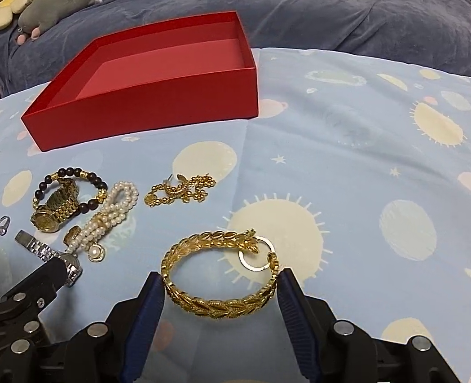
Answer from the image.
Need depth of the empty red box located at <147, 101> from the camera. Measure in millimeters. The empty red box located at <147, 101> sits about 221 mm away.
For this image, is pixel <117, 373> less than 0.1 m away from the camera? yes
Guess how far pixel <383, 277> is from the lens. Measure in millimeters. It's roughly 140 mm from the lens.
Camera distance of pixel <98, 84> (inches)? It's 13.3 in away.
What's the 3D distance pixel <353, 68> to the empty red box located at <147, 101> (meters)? approx 0.250 m
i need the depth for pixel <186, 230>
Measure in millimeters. It's 173 mm away.
